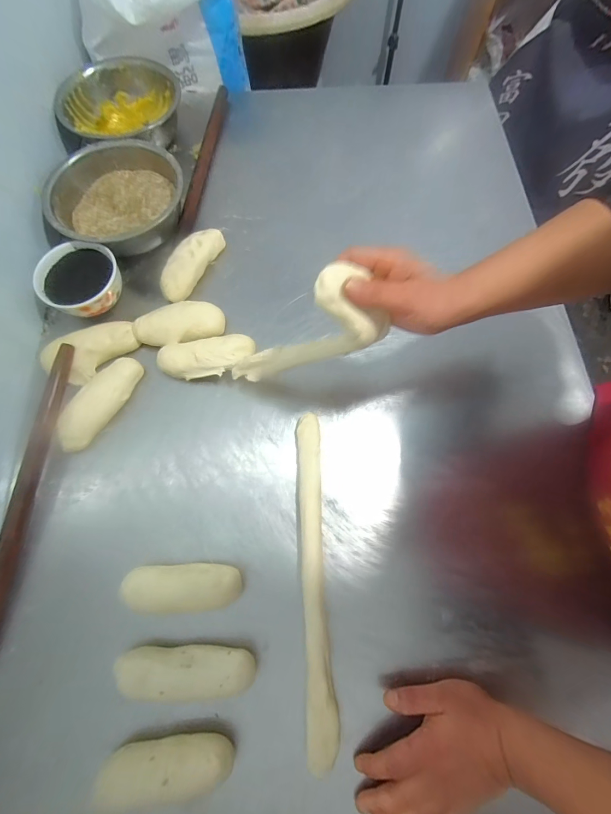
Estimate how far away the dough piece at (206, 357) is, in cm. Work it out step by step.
Edges: (157, 366), (255, 349)
Real size ≈ 13.8 cm
Size in the image = √((255 - 157)² + (366 - 349)²) = 99 px
Focal length ≈ 350 px
Depth = focal length · real size / size in the image = 350 · 13.8 / 99 = 48.8 cm
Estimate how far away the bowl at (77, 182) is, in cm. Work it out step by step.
Edges: (40, 198), (183, 197)
Real size ≈ 22.2 cm
Size in the image = √((183 - 40)² + (198 - 197)²) = 143 px
Depth = focal length · real size / size in the image = 350 · 22.2 / 143 = 54.3 cm
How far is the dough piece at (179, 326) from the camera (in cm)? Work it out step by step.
Edges: (133, 333), (224, 315)
Real size ≈ 13.3 cm
Size in the image = √((224 - 133)² + (333 - 315)²) = 93 px
Depth = focal length · real size / size in the image = 350 · 13.3 / 93 = 50.1 cm
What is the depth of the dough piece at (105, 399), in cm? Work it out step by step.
Edges: (135, 359), (59, 446)
Real size ≈ 15.2 cm
Size in the image = √((135 - 59)² + (446 - 359)²) = 116 px
Depth = focal length · real size / size in the image = 350 · 15.2 / 116 = 45.9 cm
